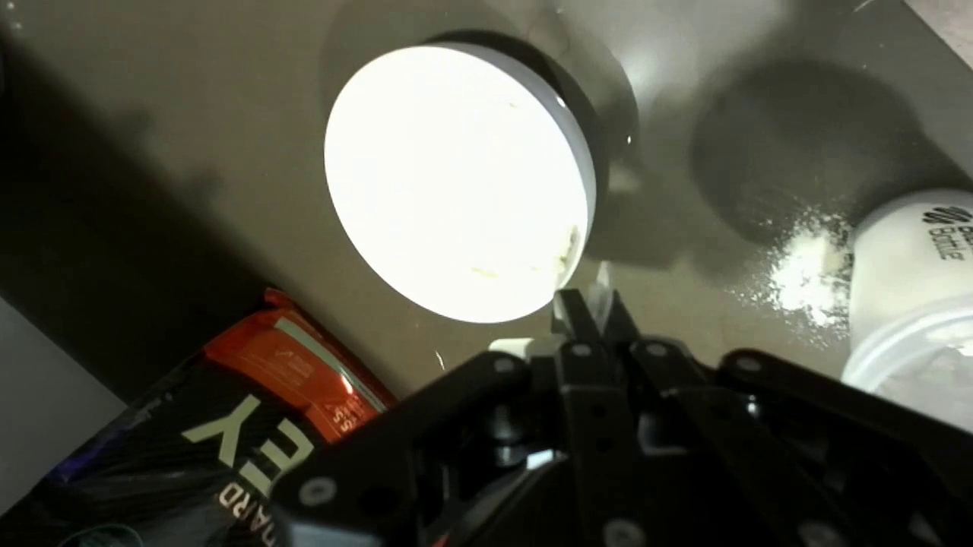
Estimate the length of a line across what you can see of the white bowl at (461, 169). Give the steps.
True size ≈ 16.0 cm
Edge pixels: (443, 43), (478, 322)
Size in the image = sqrt((478 - 443)^2 + (322 - 43)^2) = 281 px
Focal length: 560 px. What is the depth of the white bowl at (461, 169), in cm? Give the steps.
Depth = focal length * true size / size in the image = 560 * 16.0 / 281 = 31.9 cm
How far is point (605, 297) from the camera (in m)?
0.160
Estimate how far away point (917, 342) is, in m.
0.195
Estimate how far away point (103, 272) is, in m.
0.630
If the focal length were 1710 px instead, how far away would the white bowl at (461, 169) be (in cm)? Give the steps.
Depth = focal length * true size / size in the image = 1710 * 16.0 / 281 = 97.4 cm
